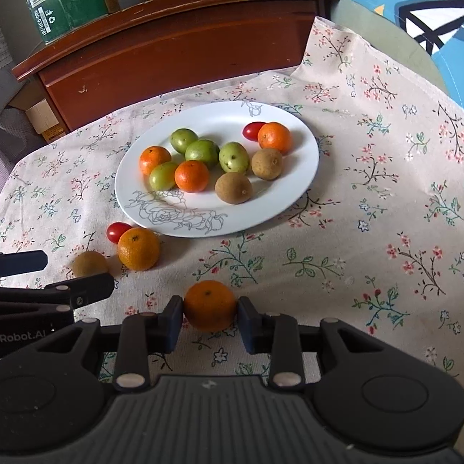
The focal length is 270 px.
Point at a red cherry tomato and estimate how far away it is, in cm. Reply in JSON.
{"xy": [115, 229], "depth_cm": 22.1}
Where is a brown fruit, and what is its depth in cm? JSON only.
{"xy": [268, 160], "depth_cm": 20.9}
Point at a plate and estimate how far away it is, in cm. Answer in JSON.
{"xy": [175, 213], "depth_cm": 22.0}
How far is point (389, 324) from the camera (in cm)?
13.7
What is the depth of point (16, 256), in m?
0.18
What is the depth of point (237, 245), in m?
0.20
